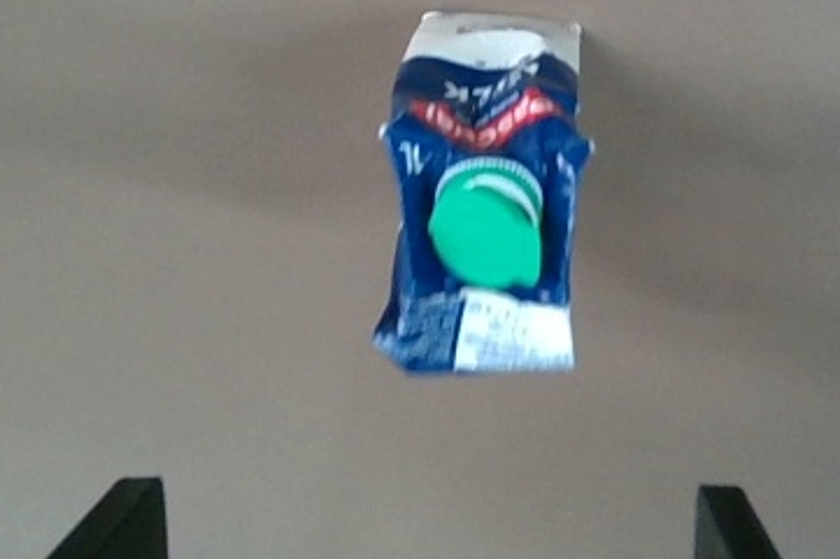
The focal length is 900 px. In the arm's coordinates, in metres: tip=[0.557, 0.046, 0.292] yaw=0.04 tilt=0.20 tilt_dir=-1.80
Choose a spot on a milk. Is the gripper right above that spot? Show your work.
Milk: at (487, 227)
Spot straight below the gripper: (475, 286)
Gap right in the image ≈ 0.004 m
Gap up in the image ≈ 0.020 m
Image right, in the arm's axes = (cos(yaw), sin(yaw)) = (cos(0.04), sin(0.04)) = (0.999, 0.040)
Image up, in the arm's axes = (-sin(yaw), cos(yaw)) = (-0.040, 0.999)
Move = gap right × image right + gap up × image up = 0.004 × (0.999, 0.040) + 0.020 × (-0.040, 0.999) = (0.003, 0.020) m
New position = tip + move = (0.557, 0.046) + (0.003, 0.020) = (0.560, 0.066) m
Length of the move = √(0.003² + 0.020²) = 0.02022 m
Lined up (within 0.02 m)? 0.02022 ≥ 0.02, so no
